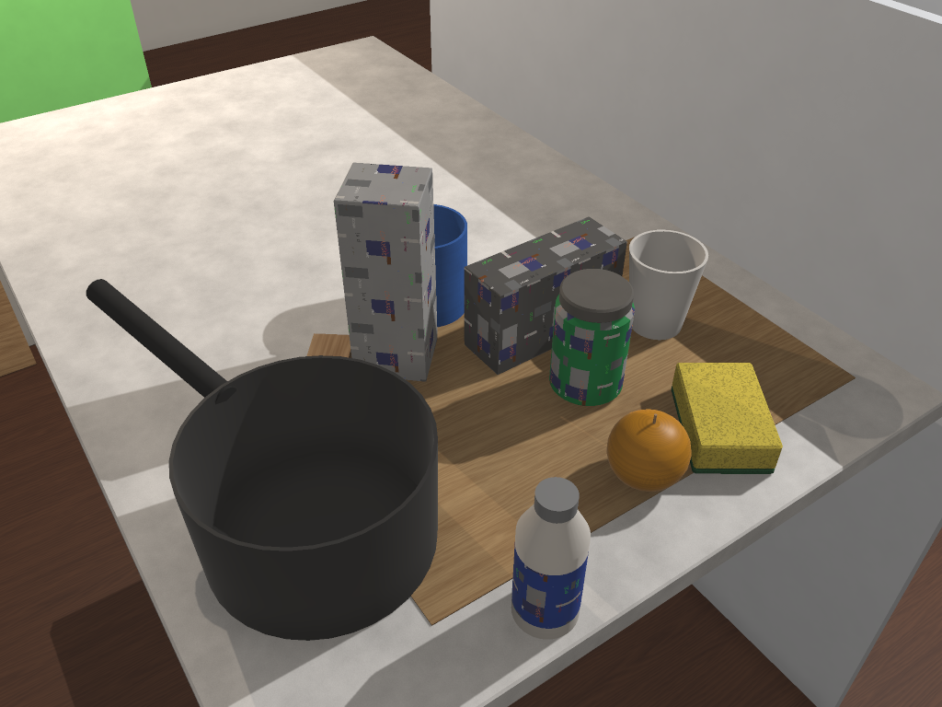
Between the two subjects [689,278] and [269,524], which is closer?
[269,524]

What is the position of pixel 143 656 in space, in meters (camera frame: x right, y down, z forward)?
(-0.572, 0.531, 1.500)

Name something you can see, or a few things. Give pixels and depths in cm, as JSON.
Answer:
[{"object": "box", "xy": [530, 290], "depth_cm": 83.2}, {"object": "bottle", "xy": [550, 561], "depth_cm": 58.9}]

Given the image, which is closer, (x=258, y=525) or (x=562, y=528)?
(x=562, y=528)

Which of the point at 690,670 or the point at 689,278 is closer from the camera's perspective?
the point at 689,278

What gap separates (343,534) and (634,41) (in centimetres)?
85.2

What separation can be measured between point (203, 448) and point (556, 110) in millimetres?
953

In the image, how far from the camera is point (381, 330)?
83.1 centimetres

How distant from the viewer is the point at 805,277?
44.16 inches

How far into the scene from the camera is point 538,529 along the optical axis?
0.588 meters

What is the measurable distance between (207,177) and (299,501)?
2.028 ft

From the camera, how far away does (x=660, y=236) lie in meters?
0.911

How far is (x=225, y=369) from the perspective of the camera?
0.885 metres

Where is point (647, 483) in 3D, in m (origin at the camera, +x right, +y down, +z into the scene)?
(0.150, 0.111, 0.728)

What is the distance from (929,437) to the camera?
1052 millimetres

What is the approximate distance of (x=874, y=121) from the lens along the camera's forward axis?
959 mm

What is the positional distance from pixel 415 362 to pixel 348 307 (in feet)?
0.288

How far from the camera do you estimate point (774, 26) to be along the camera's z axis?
1.022 meters
